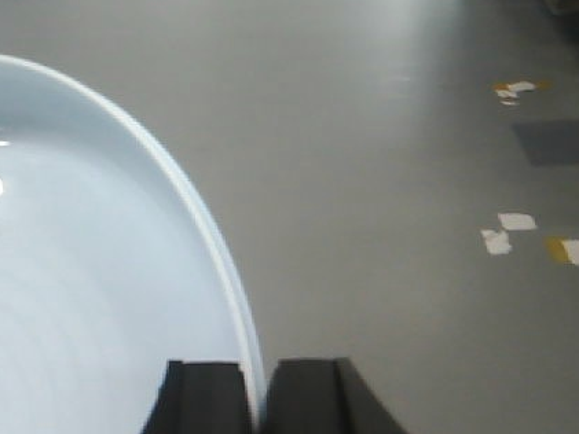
In this picture, how far from the camera is the spot at pixel (107, 252) (mm)?
162 mm
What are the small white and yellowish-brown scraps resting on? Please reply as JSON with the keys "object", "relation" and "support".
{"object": "small white and yellowish-brown scraps", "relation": "on", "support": "flat grey surface"}
Tell me the depth offset from the spot at pixel (189, 245) to the spot at pixel (476, 273). (Unit: mm)
1245 mm
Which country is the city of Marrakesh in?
Morocco
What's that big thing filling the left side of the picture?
It's a round, pale bluish-white dish, like a plate or shallow bowl, only partly in view.
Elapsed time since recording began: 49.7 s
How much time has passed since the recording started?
49.7 s
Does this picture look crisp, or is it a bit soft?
It looks soft and somewhat blurry, without much fine detail.
